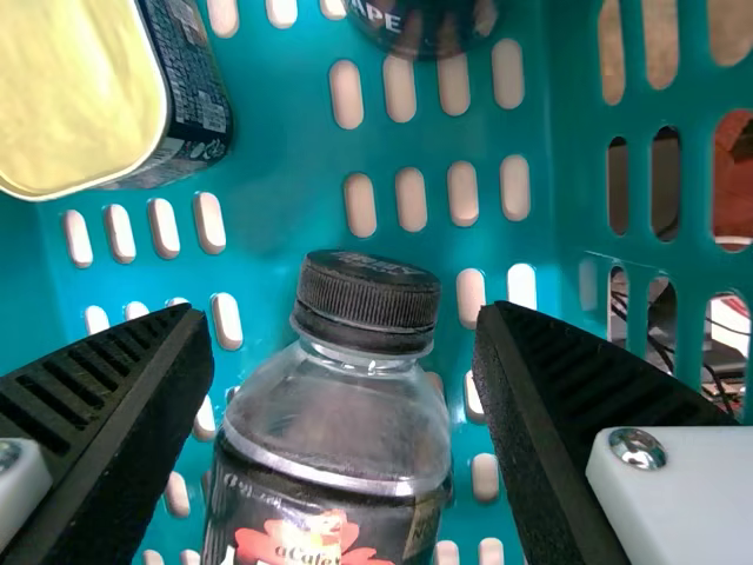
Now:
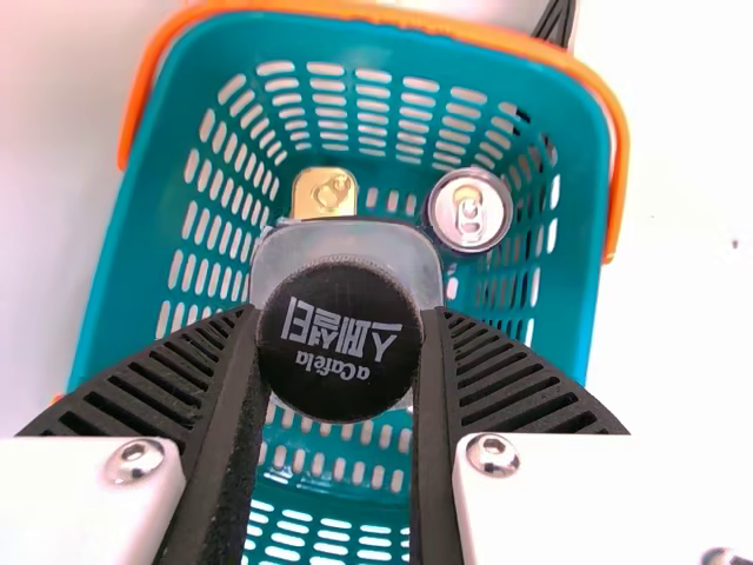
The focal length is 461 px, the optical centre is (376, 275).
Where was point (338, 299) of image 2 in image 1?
moved
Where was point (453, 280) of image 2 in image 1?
[507, 50]
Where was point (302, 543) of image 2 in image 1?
out of view
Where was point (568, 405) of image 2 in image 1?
on the gripper
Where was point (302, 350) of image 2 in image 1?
moved
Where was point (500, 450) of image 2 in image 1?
on the gripper
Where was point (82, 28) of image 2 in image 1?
out of view
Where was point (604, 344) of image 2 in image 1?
out of view
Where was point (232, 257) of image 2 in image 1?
out of view
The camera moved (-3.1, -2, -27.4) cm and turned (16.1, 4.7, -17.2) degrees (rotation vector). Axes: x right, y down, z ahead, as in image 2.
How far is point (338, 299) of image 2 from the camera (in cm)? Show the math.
Same point in image 1: it moved, so can't triangulate
Estimated depth ≈ 10.6 cm
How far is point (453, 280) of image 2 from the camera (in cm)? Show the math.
Same point in image 1: (507, 50)
Lens distortion: small
Without the rotation = (507, 50) rotated by (-16.1, -4.7, 17.2) degrees = (495, 233)
Disparity in y = 233 - 280 = -47 px
Pixels from centre = 233 - 275 = -42 px
Depth = (focal length · move down - pixels from centre · move ahead) / disparity = (461 · (-2) - (-42) · (-27.4)) / (-47) = (-922 - 1150.8) / (-47) = -2072.8 / (-47) = 44.1 cm
